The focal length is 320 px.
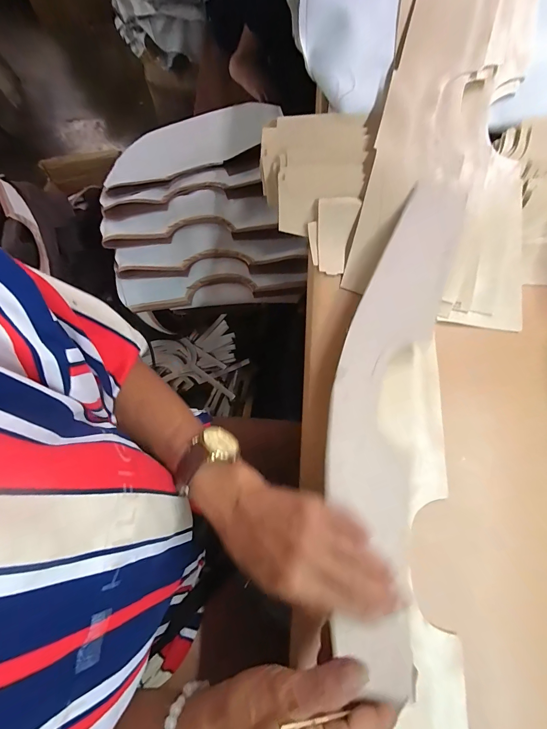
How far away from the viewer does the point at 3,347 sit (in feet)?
0.485

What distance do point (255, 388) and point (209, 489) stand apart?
0.581 meters

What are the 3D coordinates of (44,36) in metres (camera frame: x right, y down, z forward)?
(-1.233, -1.767, 1.724)

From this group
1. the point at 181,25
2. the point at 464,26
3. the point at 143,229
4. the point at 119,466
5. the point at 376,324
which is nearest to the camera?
the point at 119,466

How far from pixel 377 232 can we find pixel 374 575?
1.070ft

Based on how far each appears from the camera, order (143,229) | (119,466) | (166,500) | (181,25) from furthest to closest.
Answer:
(181,25) > (143,229) > (166,500) > (119,466)

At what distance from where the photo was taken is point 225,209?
0.689m

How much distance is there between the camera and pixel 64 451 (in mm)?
172

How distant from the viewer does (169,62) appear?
1277 millimetres

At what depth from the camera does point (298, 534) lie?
226 millimetres

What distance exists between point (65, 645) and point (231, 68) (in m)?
1.204

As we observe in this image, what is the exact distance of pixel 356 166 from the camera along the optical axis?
361 mm

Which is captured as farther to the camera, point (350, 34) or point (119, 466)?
point (350, 34)

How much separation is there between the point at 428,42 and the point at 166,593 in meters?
0.600

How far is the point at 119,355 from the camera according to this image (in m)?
0.273

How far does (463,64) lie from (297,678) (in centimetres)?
58.0

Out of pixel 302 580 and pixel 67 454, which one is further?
pixel 302 580

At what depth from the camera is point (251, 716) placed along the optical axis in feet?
0.628

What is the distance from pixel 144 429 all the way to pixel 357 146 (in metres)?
0.378

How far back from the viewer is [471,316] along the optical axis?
1.149ft

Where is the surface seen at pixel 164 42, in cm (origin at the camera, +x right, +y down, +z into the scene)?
(-43.3, -127.4, 126.8)

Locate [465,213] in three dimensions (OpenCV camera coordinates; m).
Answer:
(0.203, -0.160, 0.339)
